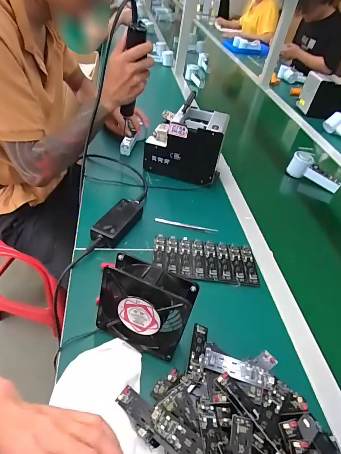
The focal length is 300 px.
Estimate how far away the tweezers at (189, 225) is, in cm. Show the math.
Opposite edges: (154, 219), (218, 232)
Real size across the line of sight ≈ 13.7 cm
Apparent size = √((218 − 154)² + (232 − 219)²) = 65 px
Depth = focal length × real size ÷ apparent size = 300 × 13.7 ÷ 65 = 63.2 cm
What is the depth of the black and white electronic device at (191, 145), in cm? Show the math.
Opposite edges: (193, 107), (174, 179)
Real size across the line of sight ≈ 18.8 cm
Apparent size = √((193 − 174)² + (179 − 107)²) = 74 px
Depth = focal length × real size ÷ apparent size = 300 × 18.8 ÷ 74 = 76.2 cm
